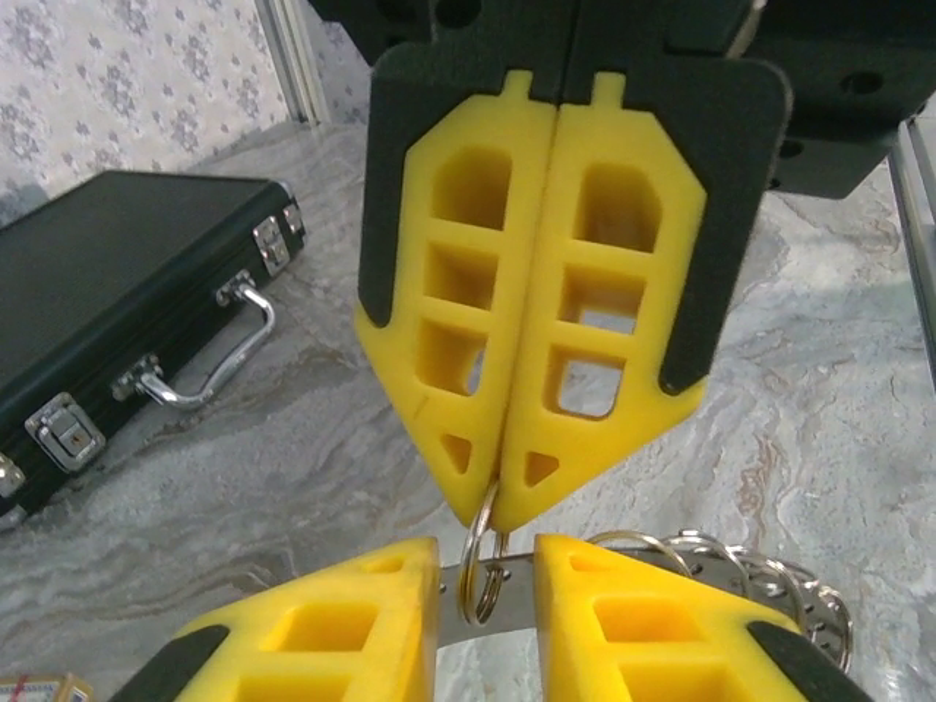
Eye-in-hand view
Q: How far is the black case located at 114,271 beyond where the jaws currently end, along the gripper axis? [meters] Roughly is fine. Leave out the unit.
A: 0.28
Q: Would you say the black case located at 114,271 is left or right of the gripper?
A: left
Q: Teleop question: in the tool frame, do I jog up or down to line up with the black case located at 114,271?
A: down
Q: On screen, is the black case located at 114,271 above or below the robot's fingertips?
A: above
